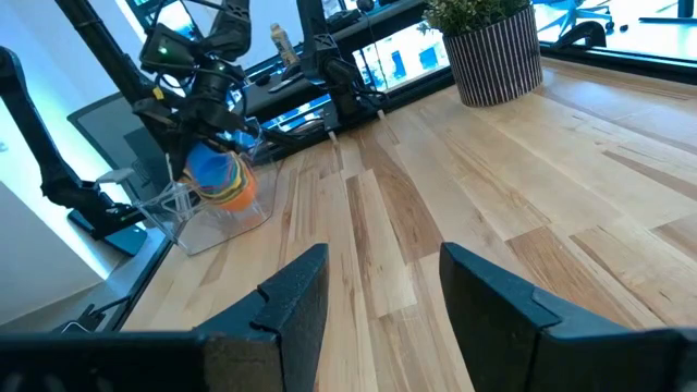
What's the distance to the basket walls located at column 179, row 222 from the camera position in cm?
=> Its depth is about 51.4 cm.
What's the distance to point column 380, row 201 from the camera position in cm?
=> Its depth is about 44.6 cm.
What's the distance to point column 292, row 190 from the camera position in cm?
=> Its depth is about 59.2 cm.
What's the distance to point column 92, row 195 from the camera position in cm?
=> Its depth is about 76.9 cm.
